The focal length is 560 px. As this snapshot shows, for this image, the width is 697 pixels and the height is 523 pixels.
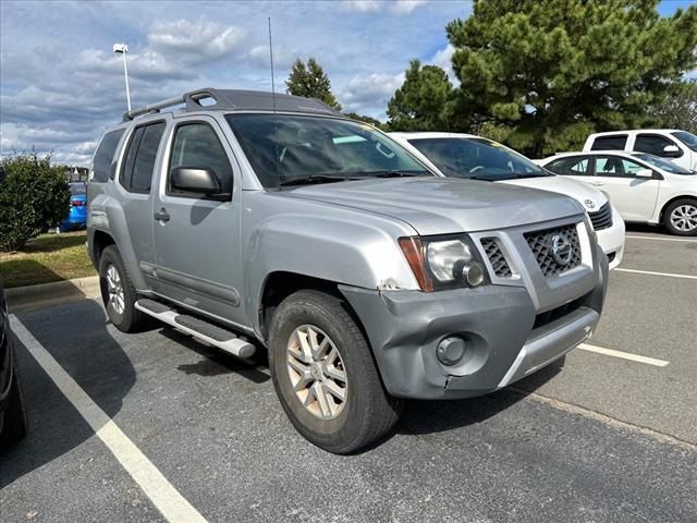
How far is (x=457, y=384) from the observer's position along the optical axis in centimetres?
247

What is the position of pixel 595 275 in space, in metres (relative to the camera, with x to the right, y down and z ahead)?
(1.37, 0.08, 3.08)

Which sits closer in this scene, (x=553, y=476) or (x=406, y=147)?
(x=553, y=476)

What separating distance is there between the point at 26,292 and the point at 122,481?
468 centimetres

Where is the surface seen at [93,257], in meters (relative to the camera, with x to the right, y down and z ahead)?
(-2.55, -0.04, 5.55)

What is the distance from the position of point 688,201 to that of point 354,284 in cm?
919

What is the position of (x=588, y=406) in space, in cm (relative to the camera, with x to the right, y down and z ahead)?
(142, 86, 329)

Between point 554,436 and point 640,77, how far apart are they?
60.6ft

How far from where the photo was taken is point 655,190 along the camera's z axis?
9.77 meters

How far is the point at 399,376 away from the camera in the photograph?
2.43 metres

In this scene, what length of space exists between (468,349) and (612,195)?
900 cm

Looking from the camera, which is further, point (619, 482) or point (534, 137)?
point (534, 137)

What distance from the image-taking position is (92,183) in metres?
5.53

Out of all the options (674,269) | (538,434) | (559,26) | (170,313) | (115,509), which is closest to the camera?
(115,509)

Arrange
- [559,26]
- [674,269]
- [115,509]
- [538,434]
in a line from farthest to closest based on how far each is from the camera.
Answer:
[559,26] > [674,269] > [538,434] > [115,509]

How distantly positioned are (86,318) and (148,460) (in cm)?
333

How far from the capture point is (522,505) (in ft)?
7.90

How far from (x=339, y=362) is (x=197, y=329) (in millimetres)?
1312

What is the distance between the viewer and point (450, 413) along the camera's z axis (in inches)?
130

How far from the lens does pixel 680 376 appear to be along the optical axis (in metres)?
3.66

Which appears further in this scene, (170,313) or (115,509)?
(170,313)

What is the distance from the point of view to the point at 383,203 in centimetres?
278

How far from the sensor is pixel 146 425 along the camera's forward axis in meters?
3.31
